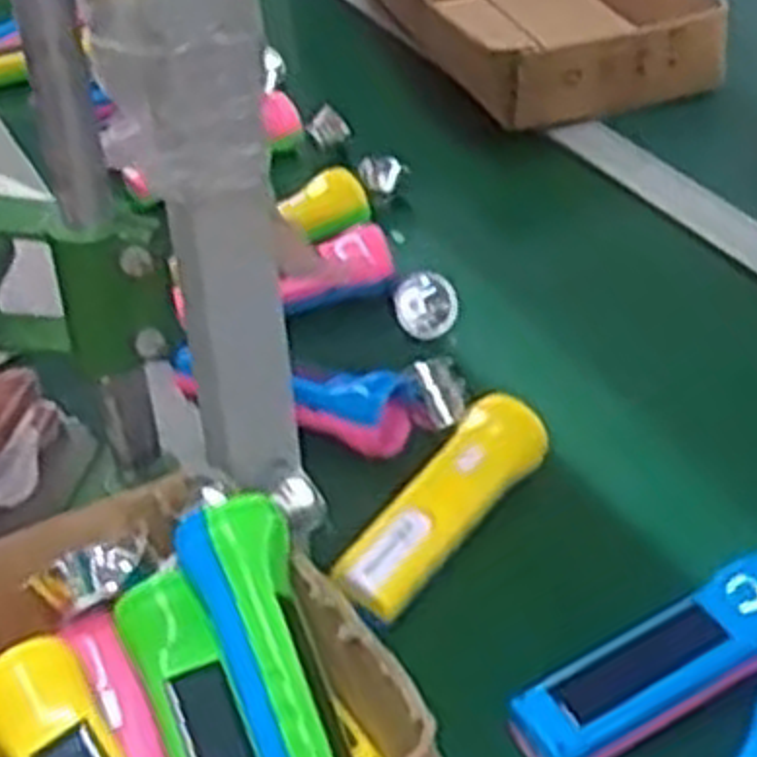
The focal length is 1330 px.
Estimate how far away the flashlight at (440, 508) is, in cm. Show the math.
Endpoints: (532, 408), (352, 602)
Physical span ≈ 14.7 cm
Span in the image = sqrt((532 - 352)^2 + (602 - 408)^2) = 265 px
Depth = focal length * physical span / span in the image = 1330 * 14.7 / 265 = 73.8 cm
